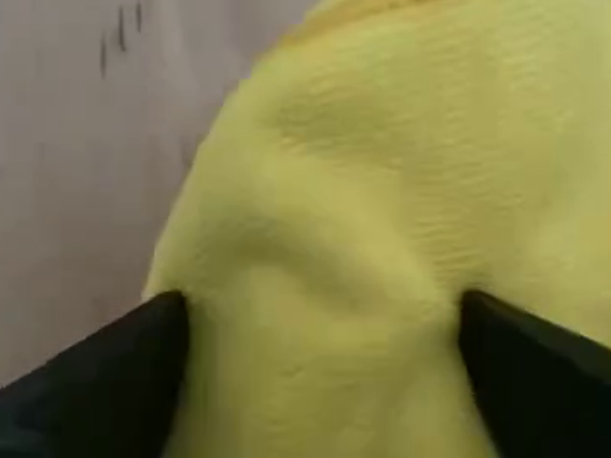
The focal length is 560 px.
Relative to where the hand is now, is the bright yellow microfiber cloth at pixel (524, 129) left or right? right
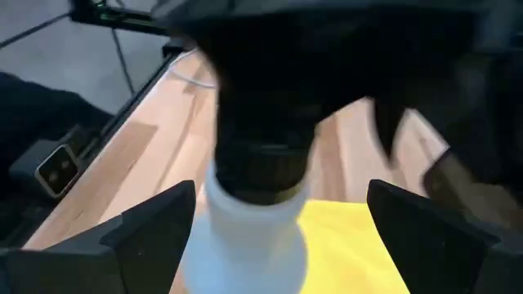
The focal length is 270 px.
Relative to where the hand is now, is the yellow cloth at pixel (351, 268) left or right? right
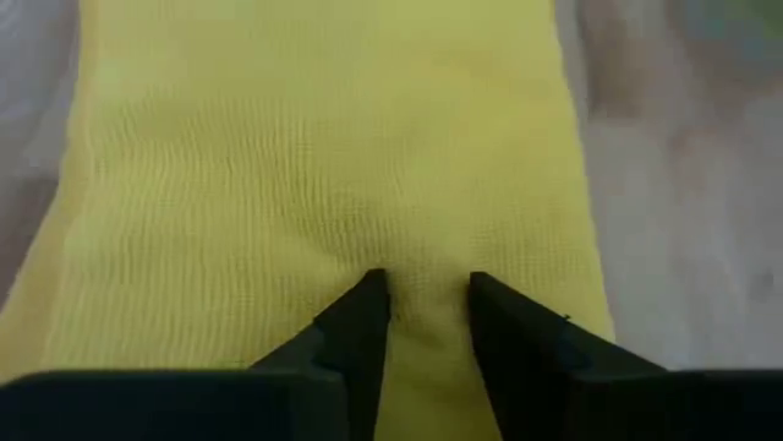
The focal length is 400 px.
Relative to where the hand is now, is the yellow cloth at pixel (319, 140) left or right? left
